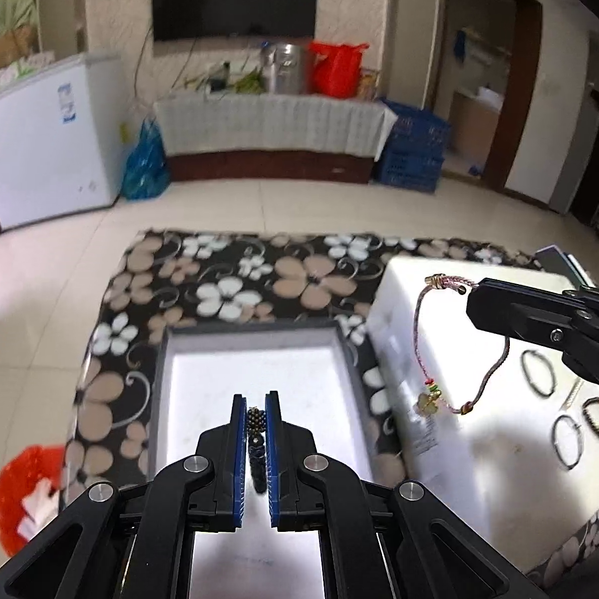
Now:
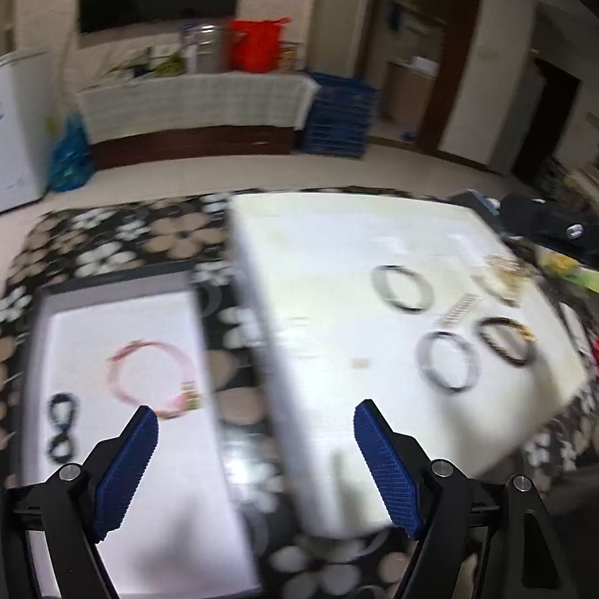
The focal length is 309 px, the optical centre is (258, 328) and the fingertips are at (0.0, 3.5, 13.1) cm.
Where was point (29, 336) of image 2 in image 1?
[148, 380]
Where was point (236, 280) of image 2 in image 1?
[373, 339]
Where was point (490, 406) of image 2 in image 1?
[590, 480]
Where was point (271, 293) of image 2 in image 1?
[441, 370]
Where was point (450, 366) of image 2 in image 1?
[568, 446]
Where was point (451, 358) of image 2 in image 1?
[568, 439]
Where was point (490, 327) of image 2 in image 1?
[590, 407]
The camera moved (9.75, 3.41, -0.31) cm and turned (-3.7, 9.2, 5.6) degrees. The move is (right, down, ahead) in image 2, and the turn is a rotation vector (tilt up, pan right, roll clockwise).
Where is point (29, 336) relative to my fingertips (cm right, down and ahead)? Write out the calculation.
Match in image 1: (148, 380)
Lens distortion: too large to triangulate
Depth by eye ≈ 23.0 cm
Right of the camera ≈ -21.4 cm
Down from the camera ≈ 0.7 cm
Offset = (right, down, depth) − fingertips = (-21.4, 0.7, 23.0) − (0.0, 3.5, 13.1) = (-21.4, -2.8, 9.9) cm
Would closing now pinch that exact spot? no
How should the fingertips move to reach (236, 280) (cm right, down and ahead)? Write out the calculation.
Match in image 1: (373, 339)
Lens distortion: too large to triangulate
Depth by eye ≈ 31.1 cm
Right of the camera = (x − centre x) × depth ÷ focal length = (236 − 258) × 31.1 ÷ 309 = -2.2 cm
Down from the camera = (y − centre y) × depth ÷ focal length = (280 − 328) × 31.1 ÷ 309 = -4.8 cm
Offset = (right, down, depth) − fingertips = (-2.2, -4.8, 31.1) − (0.0, 3.5, 13.1) = (-2.2, -8.3, 18.0) cm
Would closing now pinch that exact spot? no
